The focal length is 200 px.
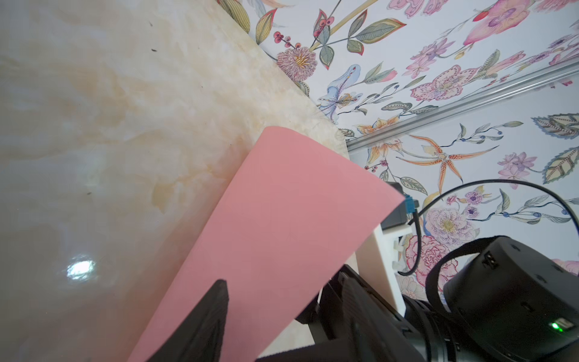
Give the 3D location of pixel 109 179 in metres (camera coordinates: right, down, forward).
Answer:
(-0.111, 0.002, 0.127)

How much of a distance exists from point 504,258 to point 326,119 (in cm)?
51.1

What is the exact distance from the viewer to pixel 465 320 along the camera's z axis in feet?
0.458

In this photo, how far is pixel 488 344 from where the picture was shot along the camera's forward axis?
127mm

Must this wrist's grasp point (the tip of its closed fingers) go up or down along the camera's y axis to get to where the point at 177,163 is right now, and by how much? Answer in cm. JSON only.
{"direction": "up", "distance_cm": 6.1}

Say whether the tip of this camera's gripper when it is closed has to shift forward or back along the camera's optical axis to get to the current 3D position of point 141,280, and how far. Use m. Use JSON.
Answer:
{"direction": "forward", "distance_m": 0.033}

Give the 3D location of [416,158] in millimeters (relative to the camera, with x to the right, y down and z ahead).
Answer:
(445, -57, 695)

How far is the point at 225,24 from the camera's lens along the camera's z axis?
0.278 meters

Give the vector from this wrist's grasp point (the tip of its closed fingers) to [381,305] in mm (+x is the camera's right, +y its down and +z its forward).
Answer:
(69, 38, 53)

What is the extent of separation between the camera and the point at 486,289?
13.4 cm

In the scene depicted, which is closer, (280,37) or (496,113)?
(280,37)

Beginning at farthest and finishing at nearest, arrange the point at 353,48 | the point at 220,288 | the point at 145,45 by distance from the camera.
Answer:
the point at 353,48, the point at 145,45, the point at 220,288

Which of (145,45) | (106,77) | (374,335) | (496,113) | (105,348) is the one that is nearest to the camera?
(374,335)

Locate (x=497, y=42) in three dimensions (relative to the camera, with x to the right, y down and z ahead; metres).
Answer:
(0.449, -0.266, 0.429)

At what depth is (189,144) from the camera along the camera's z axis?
18.3 cm

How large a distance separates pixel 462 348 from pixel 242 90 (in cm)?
31.3

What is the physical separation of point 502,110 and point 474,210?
288mm

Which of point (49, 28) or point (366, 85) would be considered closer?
point (49, 28)

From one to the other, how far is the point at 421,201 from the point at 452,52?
411mm

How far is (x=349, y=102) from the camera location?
554 mm

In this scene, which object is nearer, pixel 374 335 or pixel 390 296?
pixel 374 335

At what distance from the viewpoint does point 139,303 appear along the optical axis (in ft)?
0.408

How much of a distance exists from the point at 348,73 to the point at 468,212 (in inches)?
21.09

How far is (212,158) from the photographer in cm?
20.1

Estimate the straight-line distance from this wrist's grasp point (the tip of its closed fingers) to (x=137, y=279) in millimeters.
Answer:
99

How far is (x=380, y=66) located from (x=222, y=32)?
0.342m

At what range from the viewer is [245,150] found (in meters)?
0.247
